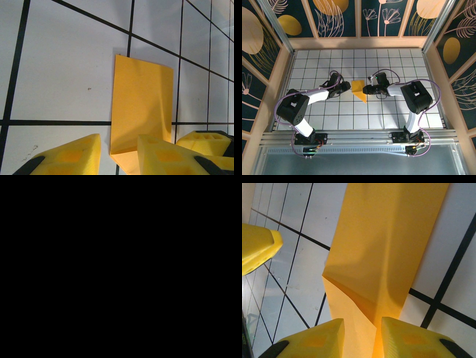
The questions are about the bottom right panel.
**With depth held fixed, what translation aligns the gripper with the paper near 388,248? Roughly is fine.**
2 cm to the right and 4 cm up

